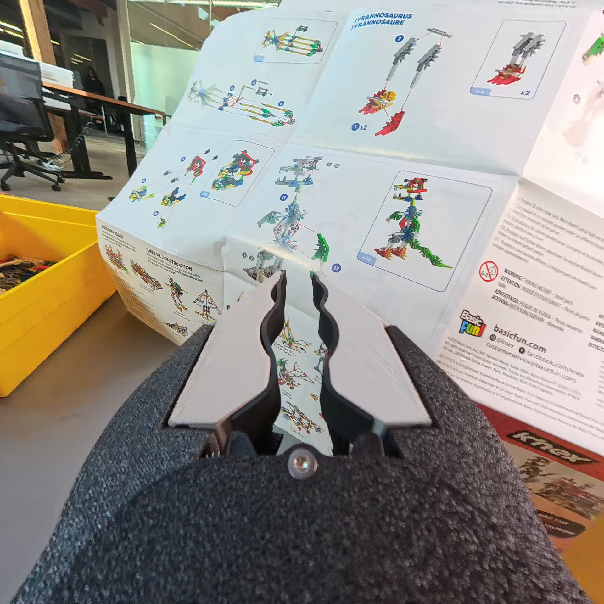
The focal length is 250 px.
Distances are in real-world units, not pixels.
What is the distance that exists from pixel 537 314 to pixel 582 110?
0.485 ft

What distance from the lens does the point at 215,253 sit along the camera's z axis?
0.24 metres

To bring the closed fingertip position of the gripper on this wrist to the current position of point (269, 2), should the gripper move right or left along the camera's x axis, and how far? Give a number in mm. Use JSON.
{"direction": "left", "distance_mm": 434}

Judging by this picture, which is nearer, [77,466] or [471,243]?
[471,243]

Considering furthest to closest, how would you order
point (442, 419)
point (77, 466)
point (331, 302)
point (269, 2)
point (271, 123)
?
point (269, 2)
point (271, 123)
point (77, 466)
point (331, 302)
point (442, 419)

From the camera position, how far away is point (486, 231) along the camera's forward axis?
6.59 inches

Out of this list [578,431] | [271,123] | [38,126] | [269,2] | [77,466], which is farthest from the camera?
[269,2]

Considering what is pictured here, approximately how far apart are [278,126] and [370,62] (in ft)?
0.31

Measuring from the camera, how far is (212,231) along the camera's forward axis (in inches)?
9.29

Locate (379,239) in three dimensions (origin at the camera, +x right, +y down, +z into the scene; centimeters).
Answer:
(5.7, -4.6, 18.7)

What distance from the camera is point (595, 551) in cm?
17.2

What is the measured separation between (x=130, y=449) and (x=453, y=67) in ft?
0.98

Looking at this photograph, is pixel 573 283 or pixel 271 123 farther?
pixel 271 123

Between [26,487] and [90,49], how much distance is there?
783.5cm

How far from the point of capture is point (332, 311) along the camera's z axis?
10.4 cm

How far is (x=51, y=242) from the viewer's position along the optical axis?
0.42m

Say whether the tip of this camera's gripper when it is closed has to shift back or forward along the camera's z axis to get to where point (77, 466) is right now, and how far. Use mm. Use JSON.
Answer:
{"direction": "forward", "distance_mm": 56}

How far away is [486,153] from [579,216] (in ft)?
0.24

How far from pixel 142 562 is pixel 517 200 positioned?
0.773 feet

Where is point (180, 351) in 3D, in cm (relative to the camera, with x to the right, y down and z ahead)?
(-4.1, 1.7, 8.5)

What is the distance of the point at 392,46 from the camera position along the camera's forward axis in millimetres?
218

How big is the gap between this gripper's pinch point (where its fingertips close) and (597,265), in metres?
0.20

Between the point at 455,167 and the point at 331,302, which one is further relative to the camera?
the point at 455,167

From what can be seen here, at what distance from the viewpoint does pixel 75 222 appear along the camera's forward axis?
0.41 metres

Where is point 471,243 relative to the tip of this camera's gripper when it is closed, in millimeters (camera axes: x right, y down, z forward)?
(113, -25, 17)

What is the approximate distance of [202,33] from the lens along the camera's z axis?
383.7cm

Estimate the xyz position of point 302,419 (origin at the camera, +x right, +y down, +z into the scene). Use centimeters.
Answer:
(0.0, 11.8, 25.3)
